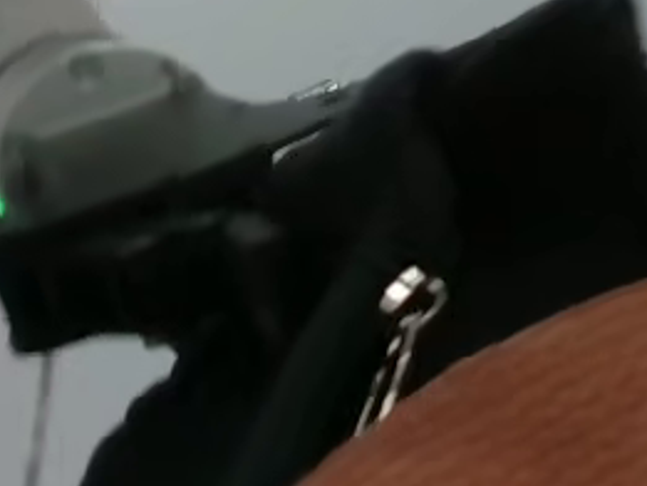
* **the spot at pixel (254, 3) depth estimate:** 875 mm
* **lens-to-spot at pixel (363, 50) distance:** 894 mm
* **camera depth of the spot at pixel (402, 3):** 904 mm
